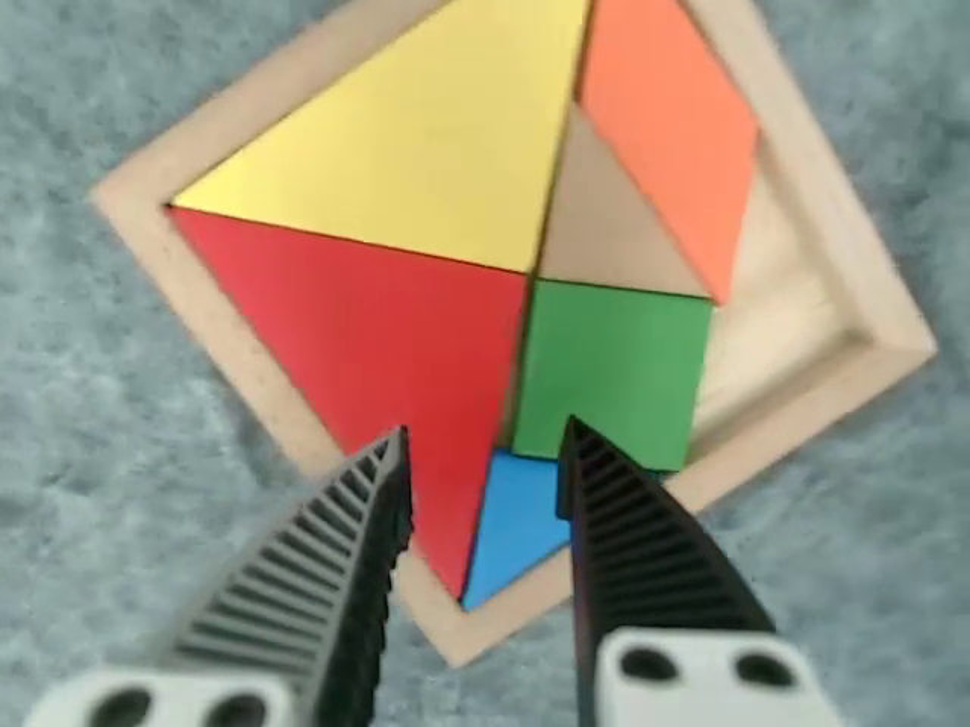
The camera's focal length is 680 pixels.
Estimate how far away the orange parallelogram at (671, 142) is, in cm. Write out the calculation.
True size ≈ 2.5 cm
Opposite edges: (629, 171), (740, 97)
Apparent size = √((740 − 629)² + (171 − 97)²) = 133 px
Distance = focal length × true size ÷ apparent size = 680 × 2.5 ÷ 133 = 12.8 cm
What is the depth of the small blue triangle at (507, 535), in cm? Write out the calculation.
True size ≈ 1.8 cm
Opposite edges: (479, 529), (561, 546)
Apparent size = √((561 − 479)² + (546 − 529)²) = 84 px
Distance = focal length × true size ÷ apparent size = 680 × 1.8 ÷ 84 = 14.6 cm
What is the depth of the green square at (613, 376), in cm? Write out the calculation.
True size ≈ 3.6 cm
Opposite edges: (521, 363), (697, 389)
Apparent size = √((697 − 521)² + (389 − 363)²) = 178 px
Distance = focal length × true size ÷ apparent size = 680 × 3.6 ÷ 178 = 13.8 cm
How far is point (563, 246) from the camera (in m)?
0.134
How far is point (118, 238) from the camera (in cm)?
13.9
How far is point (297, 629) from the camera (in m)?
0.082
